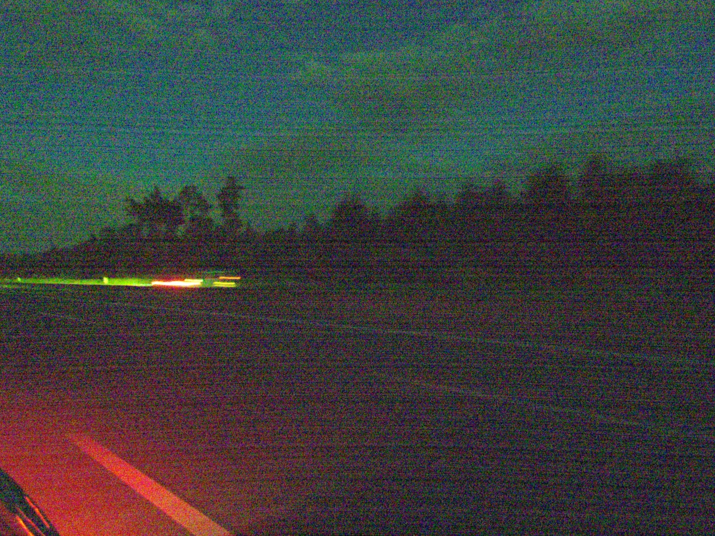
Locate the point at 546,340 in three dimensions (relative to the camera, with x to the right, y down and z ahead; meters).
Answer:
(3.83, 1.42, 8.99)

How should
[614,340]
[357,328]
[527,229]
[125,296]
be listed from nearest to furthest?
1. [614,340]
2. [357,328]
3. [125,296]
4. [527,229]

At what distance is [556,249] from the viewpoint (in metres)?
49.6

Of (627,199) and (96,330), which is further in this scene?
(627,199)

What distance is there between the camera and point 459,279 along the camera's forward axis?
40.0 meters

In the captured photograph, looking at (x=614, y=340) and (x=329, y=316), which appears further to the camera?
(x=329, y=316)

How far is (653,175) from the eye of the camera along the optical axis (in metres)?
46.6

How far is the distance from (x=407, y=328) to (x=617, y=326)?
4621 mm

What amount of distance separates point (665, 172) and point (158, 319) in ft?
167

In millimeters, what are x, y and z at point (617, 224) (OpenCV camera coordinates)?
(26775, -4400, 45616)

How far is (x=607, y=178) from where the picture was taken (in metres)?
53.3

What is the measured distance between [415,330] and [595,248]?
1923 inches

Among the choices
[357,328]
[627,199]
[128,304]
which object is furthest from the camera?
[627,199]

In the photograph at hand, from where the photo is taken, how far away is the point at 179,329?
11849 mm

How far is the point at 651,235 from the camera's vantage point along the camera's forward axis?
4440 centimetres

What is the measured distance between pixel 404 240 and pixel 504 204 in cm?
1830

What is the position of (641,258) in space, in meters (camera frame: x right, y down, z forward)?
(27.05, -0.85, 42.21)

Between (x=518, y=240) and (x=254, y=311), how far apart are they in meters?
40.6

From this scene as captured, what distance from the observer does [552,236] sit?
161 ft

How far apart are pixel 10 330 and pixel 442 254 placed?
49.0 meters

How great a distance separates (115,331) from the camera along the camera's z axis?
38.6 feet

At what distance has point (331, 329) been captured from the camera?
11.1 metres

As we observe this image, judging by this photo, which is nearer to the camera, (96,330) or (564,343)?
(564,343)
